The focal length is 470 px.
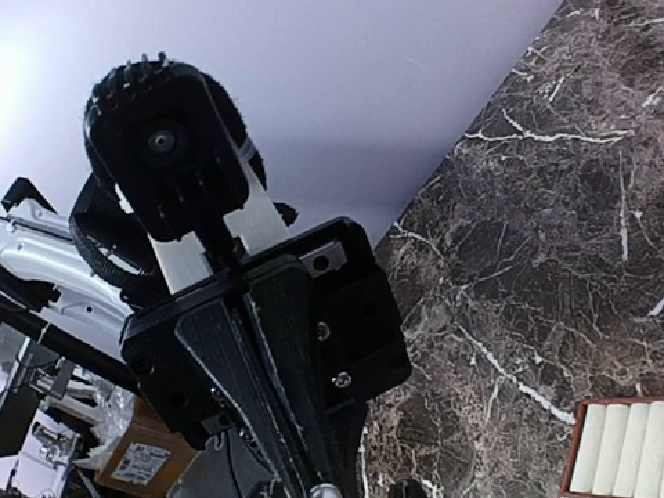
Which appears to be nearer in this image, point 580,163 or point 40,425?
point 580,163

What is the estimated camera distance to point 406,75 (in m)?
0.636

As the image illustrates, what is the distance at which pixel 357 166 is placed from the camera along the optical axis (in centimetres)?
67.5

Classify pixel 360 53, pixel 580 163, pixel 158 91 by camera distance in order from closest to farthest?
pixel 158 91 < pixel 580 163 < pixel 360 53

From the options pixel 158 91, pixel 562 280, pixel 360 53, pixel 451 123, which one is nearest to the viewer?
pixel 158 91

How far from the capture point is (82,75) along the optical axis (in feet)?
1.841

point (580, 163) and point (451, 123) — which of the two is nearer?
point (580, 163)

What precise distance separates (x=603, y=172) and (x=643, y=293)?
0.136 m

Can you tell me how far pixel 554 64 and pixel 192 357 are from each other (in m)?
0.567

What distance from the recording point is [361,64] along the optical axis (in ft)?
2.043

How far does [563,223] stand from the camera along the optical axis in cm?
38.7

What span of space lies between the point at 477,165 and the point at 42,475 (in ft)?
12.339

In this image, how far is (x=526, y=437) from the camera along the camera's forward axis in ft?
0.999

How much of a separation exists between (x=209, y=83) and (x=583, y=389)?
0.300 metres

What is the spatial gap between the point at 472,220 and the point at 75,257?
400 millimetres

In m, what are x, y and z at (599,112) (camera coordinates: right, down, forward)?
(0.266, -0.137, 0.409)

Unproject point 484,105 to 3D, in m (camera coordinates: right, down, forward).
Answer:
(0.213, -0.201, 0.621)

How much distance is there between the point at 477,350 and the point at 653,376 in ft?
0.565

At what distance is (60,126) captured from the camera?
58.1 centimetres

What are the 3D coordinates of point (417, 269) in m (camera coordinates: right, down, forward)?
(0.101, 0.024, 0.557)

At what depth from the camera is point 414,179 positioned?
0.695 metres

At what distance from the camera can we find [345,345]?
176mm

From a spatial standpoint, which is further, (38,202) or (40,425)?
(40,425)
